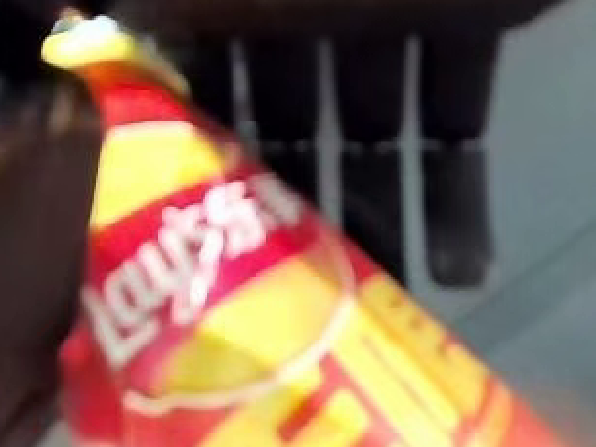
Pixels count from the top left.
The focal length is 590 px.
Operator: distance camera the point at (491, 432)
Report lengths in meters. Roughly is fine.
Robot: About 0.09 m
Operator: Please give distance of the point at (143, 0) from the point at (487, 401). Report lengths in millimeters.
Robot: About 74 mm
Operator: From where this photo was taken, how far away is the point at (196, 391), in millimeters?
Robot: About 85 mm
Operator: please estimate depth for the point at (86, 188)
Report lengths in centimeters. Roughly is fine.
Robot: About 8 cm
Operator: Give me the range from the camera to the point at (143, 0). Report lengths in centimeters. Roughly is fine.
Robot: About 7 cm
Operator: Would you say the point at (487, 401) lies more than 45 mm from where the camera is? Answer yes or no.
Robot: Yes
